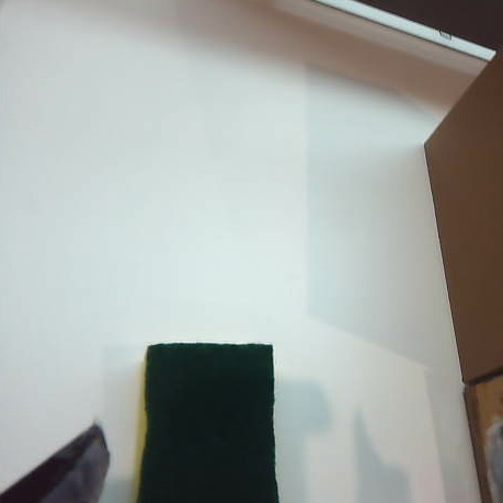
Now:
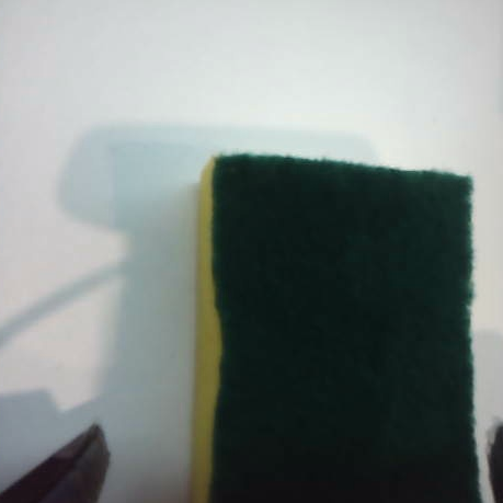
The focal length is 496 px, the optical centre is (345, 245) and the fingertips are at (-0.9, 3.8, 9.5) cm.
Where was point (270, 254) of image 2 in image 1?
[171, 385]
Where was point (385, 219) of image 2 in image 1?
[228, 366]
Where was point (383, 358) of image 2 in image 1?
[226, 431]
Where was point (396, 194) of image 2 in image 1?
[234, 355]
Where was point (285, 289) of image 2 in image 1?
[178, 400]
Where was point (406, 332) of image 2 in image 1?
[238, 419]
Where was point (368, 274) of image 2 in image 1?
[219, 392]
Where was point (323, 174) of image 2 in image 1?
[197, 348]
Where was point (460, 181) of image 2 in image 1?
[267, 347]
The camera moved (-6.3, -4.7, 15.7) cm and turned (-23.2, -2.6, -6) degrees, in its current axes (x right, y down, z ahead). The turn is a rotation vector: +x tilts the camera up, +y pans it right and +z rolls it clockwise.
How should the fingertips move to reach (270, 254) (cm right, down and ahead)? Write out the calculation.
Same point in image 1: (171, 385)
Lens distortion: small
With the camera's turn undone = (171, 385) rotated by (23.2, 2.6, 6) degrees = (197, 163)
Parallax in y = 163 - 254 = -91 px
Pixels from centre = 163 - 245 = -82 px
Depth = (focal length * move down - pixels from centre * move ahead) / parallax = (496 * (-4.7) - (-82) * 15.7) / (-91) = (-2331.2 - (-1287.4)) / (-91) = -1043.8 / (-91) = 11.5 cm
Right of the camera = (x - centre x) * depth / focal length = (270 - 345) * 11.5 / 496 = -1.7 cm
Down from the camera = (y - centre y) * depth / focal length = (254 - 245) * 11.5 / 496 = 0.2 cm
From the fingertips = (right, down, depth) - fingertips = (-1.7, 0.2, 11.5) - (-0.9, 3.8, 9.5) = (-0.8, -3.6, 2.0) cm
If I closed now, would that point be between the fingertips? no
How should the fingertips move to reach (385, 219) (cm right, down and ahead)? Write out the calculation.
Same point in image 1: (228, 366)
Lens distortion: small
With the camera's turn undone = (228, 366) rotated by (23.2, 2.6, 6) degrees = (252, 151)
Parallax in x = 252 - 385 = -133 px
Pixels from centre = 252 - 345 = -93 px
Depth = (focal length * move right - pixels from centre * move ahead) / parallax = (496 * (-6.3) - (-93) * 15.7) / (-133) = (-3124.8 - (-1460.1)) / (-133) = -1664.7 / (-133) = 12.5 cm
Right of the camera = (x - centre x) * depth / focal length = (385 - 345) * 12.5 / 496 = 1.0 cm
Down from the camera = (y - centre y) * depth / focal length = (219 - 245) * 12.5 / 496 = -0.7 cm
From the fingertips = (right, down, depth) - fingertips = (1.0, -0.7, 12.5) - (-0.9, 3.8, 9.5) = (1.9, -4.5, 3.0) cm
If I closed now, would that point be between the fingertips? no
